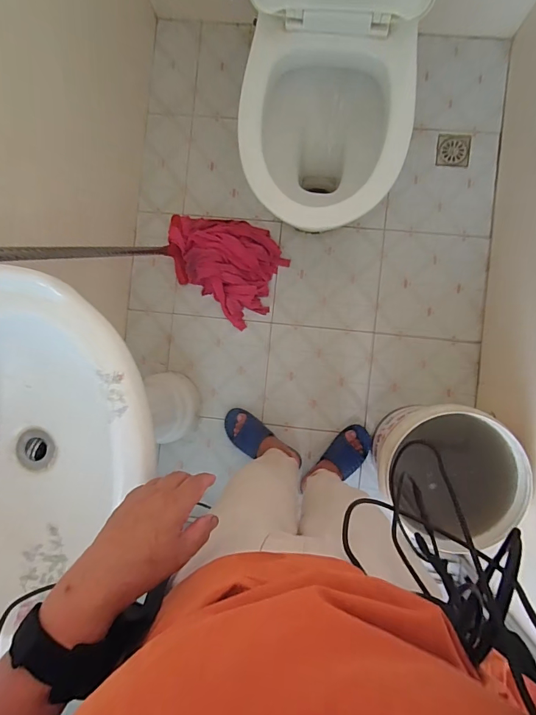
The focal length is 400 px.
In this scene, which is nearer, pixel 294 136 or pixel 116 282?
pixel 294 136

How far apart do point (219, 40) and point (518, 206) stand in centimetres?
99.9

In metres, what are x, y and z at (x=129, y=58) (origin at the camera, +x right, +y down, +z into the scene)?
(-0.383, -0.826, 1.118)

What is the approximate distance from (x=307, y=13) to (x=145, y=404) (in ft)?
2.690

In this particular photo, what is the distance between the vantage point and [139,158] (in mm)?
1217

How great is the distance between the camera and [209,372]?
3.929 feet

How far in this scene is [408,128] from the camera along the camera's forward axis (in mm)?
797

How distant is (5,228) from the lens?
2.713 ft

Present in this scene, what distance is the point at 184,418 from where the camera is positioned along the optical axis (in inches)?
42.98

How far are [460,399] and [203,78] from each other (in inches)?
48.55

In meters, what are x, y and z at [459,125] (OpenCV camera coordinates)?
(0.556, -0.673, 1.175)

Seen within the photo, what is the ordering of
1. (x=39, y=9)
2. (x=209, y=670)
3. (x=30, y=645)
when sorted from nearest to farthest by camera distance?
(x=209, y=670)
(x=30, y=645)
(x=39, y=9)

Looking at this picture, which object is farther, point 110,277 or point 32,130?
point 110,277

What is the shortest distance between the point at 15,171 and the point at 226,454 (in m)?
0.852

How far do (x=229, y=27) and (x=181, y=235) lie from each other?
677 mm

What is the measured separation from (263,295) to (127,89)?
68.7cm

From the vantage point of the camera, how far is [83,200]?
103.4 centimetres

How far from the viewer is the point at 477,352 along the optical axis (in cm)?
113.9

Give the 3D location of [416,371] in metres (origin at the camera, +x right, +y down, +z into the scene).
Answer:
(0.433, 0.040, 1.175)

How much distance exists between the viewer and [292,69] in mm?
847

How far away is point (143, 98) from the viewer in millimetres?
1211

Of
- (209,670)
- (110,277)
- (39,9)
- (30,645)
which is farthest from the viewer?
(110,277)

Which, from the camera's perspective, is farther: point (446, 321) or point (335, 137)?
point (446, 321)
